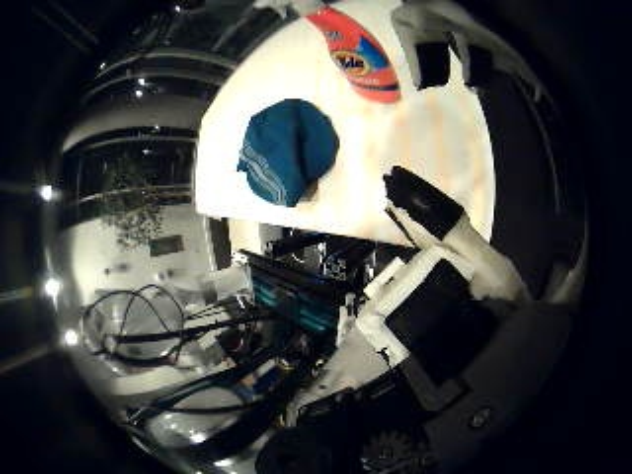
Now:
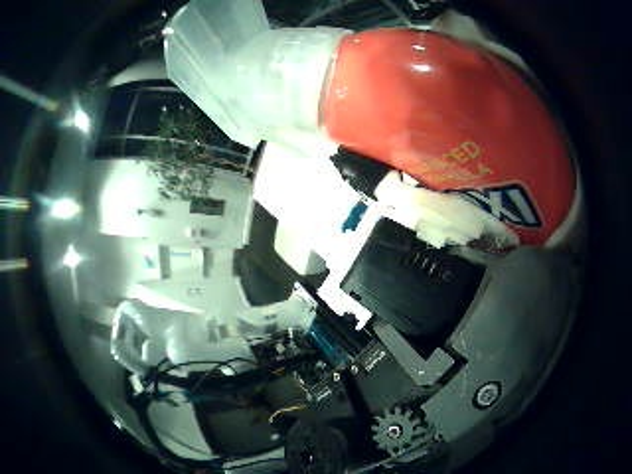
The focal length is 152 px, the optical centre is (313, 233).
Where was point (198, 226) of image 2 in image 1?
[164, 268]
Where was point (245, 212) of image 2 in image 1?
[205, 239]
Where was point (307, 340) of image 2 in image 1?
[258, 305]
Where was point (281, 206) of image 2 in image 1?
[214, 202]
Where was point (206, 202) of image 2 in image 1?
[164, 242]
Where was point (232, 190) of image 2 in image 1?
[184, 222]
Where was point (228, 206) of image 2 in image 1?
[186, 239]
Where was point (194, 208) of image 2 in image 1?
[154, 252]
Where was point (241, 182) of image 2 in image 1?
[190, 212]
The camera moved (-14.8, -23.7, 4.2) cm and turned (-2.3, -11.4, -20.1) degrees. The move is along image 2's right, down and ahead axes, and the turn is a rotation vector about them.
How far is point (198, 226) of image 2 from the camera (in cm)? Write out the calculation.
In image 1: (164, 268)
Lens distortion: too large to triangulate
Estimated depth ≈ 275.5 cm
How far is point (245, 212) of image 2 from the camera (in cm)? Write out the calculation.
In image 1: (205, 239)
Lens distortion: too large to triangulate
Estimated depth ≈ 337.1 cm
